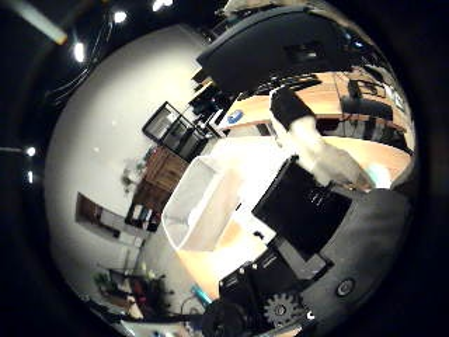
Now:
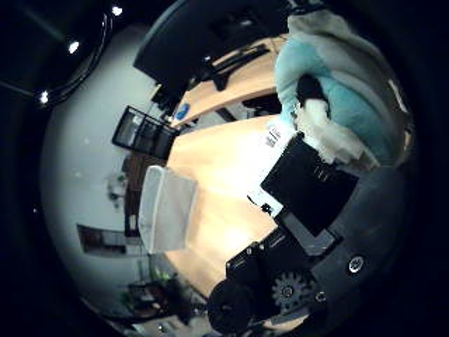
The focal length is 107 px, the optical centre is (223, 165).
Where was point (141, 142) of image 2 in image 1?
[169, 139]
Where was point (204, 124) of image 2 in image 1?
[234, 137]
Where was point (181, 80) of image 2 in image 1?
[241, 88]
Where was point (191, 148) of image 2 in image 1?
[240, 151]
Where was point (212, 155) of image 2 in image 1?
[267, 160]
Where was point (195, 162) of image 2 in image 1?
[245, 164]
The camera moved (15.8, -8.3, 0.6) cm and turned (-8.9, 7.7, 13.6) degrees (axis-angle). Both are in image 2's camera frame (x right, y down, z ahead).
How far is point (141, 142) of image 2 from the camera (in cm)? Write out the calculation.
Match in image 1: (169, 139)
Lens distortion: too large to triangulate
Depth ≈ 212.0 cm
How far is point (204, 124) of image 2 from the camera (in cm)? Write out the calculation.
Match in image 1: (234, 137)
Lens distortion: small
With the camera's turn undone = (234, 137) rotated by (8.9, -7.7, -13.6) degrees = (211, 118)
Disparity in x = 211 - 204 = 7 px, too small to triangulate
Depth ≈ 200.7 cm
